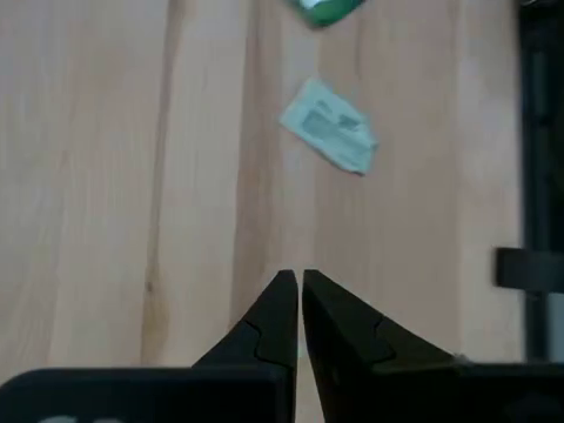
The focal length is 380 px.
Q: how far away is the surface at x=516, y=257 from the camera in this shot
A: 23.8 centimetres
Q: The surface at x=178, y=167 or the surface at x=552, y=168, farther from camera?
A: The surface at x=552, y=168
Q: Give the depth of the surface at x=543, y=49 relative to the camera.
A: 26.2 centimetres
